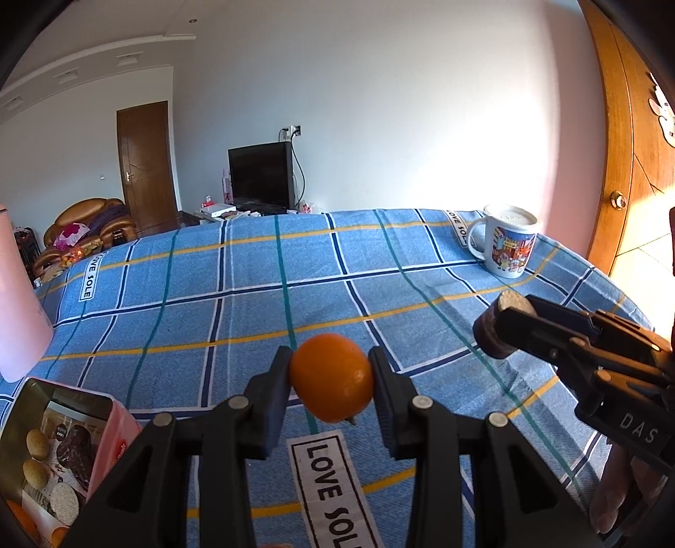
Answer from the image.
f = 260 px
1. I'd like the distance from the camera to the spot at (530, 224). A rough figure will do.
29 centimetres
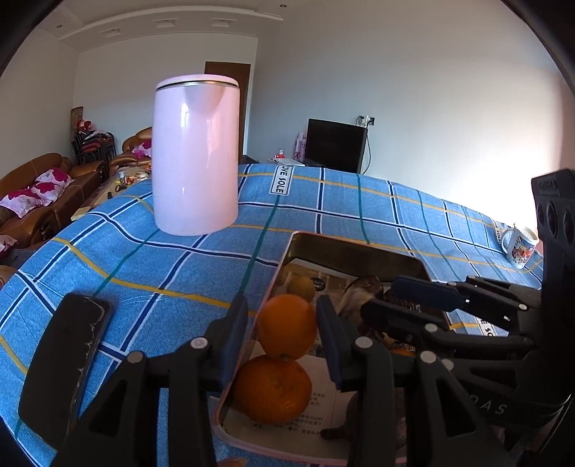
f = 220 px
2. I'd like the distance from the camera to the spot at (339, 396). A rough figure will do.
13 centimetres
